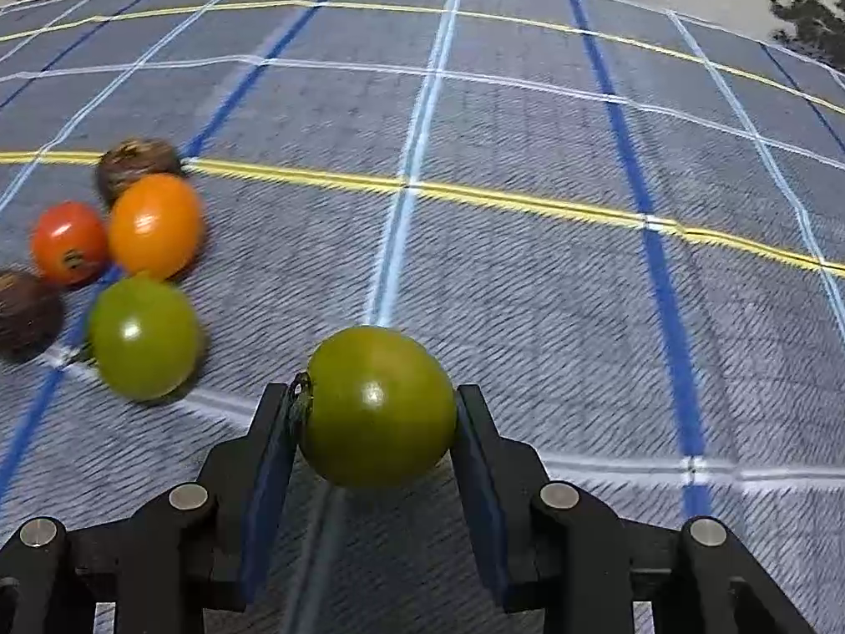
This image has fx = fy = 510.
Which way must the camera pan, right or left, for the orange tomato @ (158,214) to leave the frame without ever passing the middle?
right

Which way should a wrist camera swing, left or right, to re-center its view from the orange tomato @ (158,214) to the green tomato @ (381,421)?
right

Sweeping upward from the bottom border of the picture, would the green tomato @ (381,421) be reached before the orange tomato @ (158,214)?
yes

